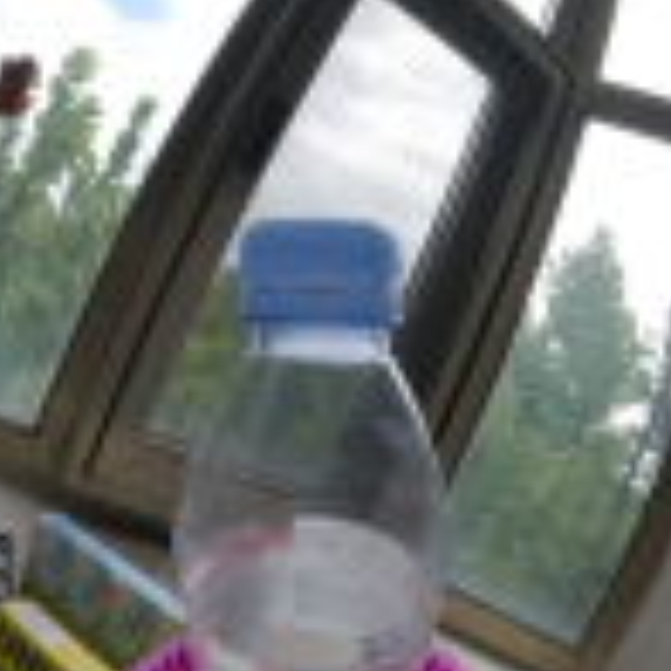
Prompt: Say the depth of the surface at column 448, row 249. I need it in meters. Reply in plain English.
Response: In camera coordinates, the surface at column 448, row 249 has a depth of 1.09m.

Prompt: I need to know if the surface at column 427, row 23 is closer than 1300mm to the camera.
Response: Yes.

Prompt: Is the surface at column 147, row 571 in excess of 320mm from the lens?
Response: Yes.

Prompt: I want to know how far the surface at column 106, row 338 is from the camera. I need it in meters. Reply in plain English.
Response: The surface at column 106, row 338 lies at roughly 0.81m from the camera.

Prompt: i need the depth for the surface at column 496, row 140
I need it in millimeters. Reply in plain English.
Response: From the viewpoint of this photo, the surface at column 496, row 140 is 1120mm away.

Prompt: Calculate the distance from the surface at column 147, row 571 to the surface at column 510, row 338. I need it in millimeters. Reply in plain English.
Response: The Euclidean distance from the surface at column 147, row 571 to the surface at column 510, row 338 measures 774mm.

